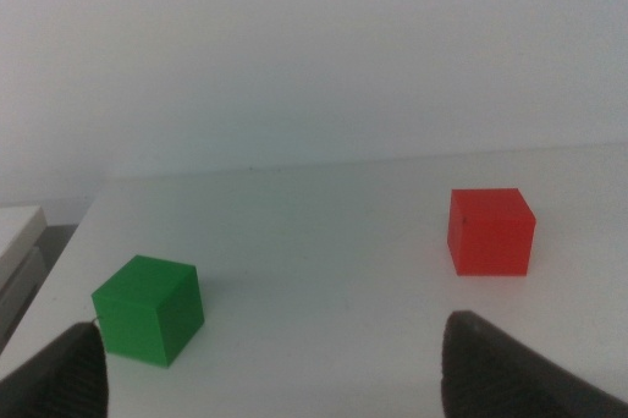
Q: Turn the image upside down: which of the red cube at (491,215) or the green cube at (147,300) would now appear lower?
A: the red cube
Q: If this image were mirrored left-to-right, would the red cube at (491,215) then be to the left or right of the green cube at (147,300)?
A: left
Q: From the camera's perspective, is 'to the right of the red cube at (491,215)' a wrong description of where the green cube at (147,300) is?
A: yes
